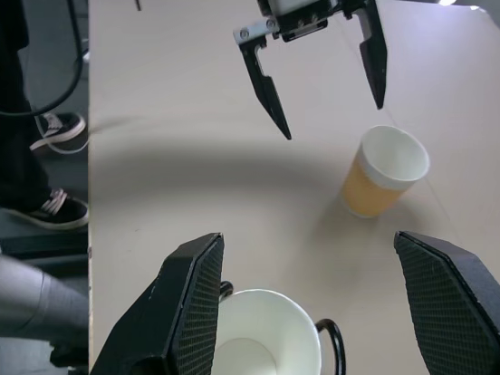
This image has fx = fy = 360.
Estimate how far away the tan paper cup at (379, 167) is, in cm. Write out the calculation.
Actual size ≈ 10.2 cm
Endpoints: (343, 200), (414, 137)
Size in the image = √((414 - 343)² + (200 - 137)²) = 95 px
Depth = focal length · actual size / size in the image = 360 · 10.2 / 95 = 38.7 cm
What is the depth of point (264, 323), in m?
0.272
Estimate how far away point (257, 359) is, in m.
0.297
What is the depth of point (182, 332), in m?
0.064
